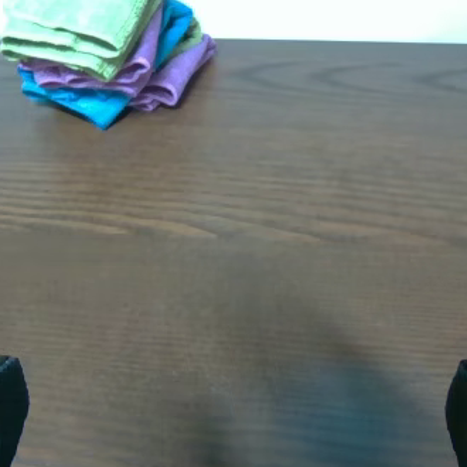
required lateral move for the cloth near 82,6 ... Left
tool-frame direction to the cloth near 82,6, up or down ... Up
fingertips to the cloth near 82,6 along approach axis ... 33.2 cm
